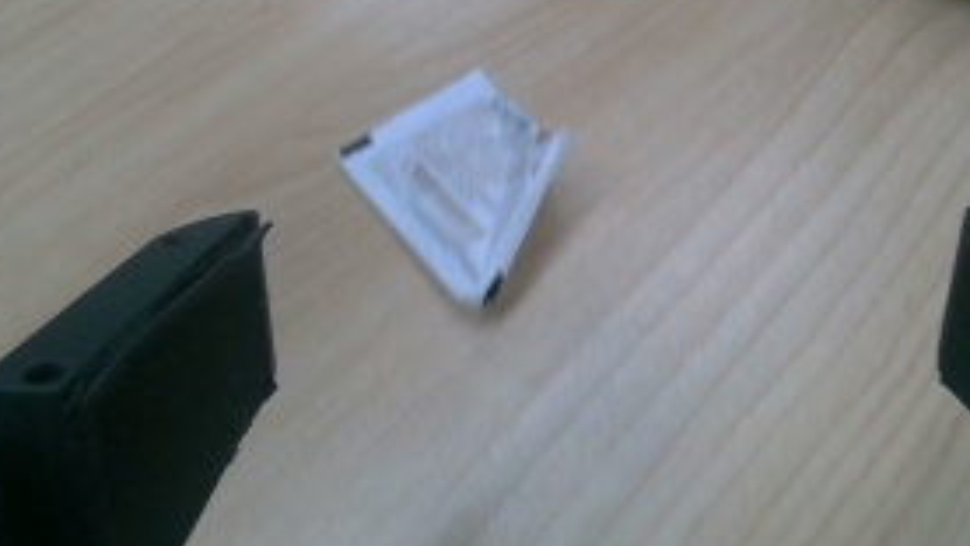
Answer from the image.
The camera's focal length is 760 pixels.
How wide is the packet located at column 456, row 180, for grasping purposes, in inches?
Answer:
about 2.0 inches
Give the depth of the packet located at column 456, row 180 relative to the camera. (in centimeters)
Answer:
about 20.9 centimeters
